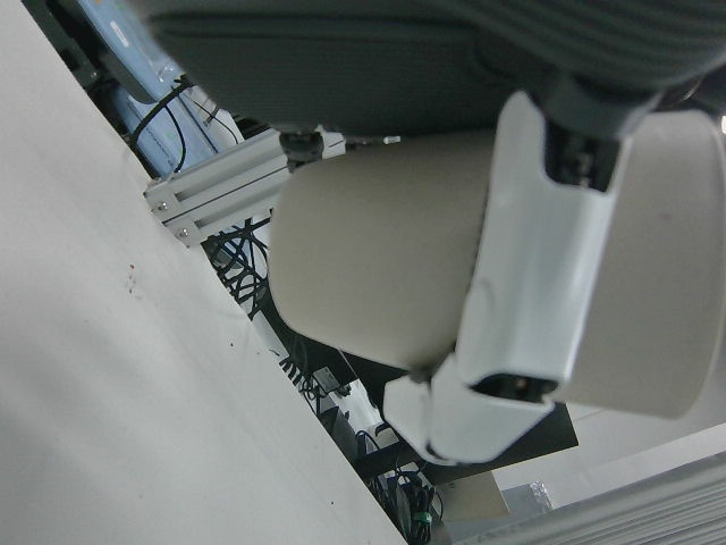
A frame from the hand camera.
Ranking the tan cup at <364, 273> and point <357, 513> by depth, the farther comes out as point <357, 513>.
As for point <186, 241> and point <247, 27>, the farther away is point <186, 241>.
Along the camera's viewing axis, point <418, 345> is eleven centimetres out.
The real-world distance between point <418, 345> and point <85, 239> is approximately thirty-four centimetres.
